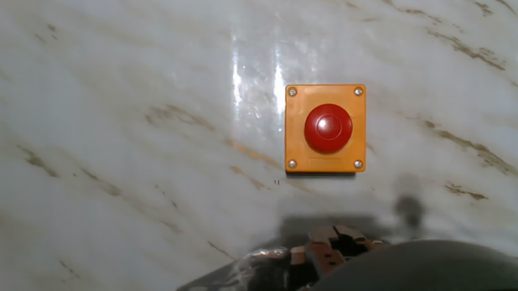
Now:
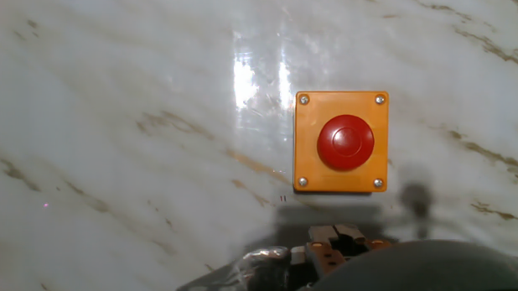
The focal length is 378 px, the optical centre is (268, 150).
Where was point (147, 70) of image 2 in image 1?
[154, 68]
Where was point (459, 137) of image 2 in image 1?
[433, 126]
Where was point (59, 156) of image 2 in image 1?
[76, 146]
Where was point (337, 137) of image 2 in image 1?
[320, 124]
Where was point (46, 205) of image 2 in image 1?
[63, 189]
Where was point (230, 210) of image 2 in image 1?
[228, 194]
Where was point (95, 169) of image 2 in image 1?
[108, 157]
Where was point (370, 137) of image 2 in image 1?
[349, 123]
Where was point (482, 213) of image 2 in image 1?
[455, 194]
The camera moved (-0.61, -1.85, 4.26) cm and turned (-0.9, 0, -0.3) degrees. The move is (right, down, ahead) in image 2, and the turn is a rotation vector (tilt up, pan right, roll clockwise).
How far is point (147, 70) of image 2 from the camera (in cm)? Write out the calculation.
In image 1: (154, 68)
Lens distortion: small
With the camera's turn undone = (154, 68) rotated by (0.9, 0, 0.3) degrees = (154, 61)
Parallax in y = 61 − 70 = -9 px, too small to triangulate
Estimated depth ≈ 36.6 cm
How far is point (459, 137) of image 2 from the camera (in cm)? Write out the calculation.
In image 1: (433, 126)
Lens distortion: small
With the camera's turn undone = (433, 126) rotated by (0.9, 0, 0.3) degrees = (433, 121)
Parallax in x = 433 − 459 = -26 px
Pixels from centre = 433 − 268 = 165 px
Depth = (focal length × move right − pixels from centre × move ahead) / parallax = (378 × (-0.61) − 165 × 4.26) / (-26) = (-230.58 − 702.9) / (-26) = -933.48 / (-26) = 35.9 cm
